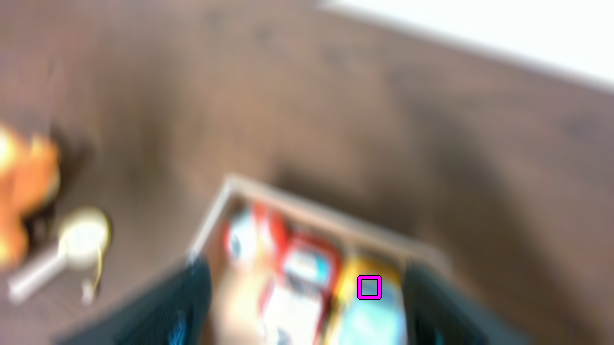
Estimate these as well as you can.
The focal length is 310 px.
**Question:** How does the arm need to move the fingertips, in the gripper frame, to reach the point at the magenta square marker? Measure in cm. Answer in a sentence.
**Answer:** For the tool tip to get to the point at the magenta square marker, move it 5.5 cm to the right, 12.7 cm down and 12.7 cm forward.

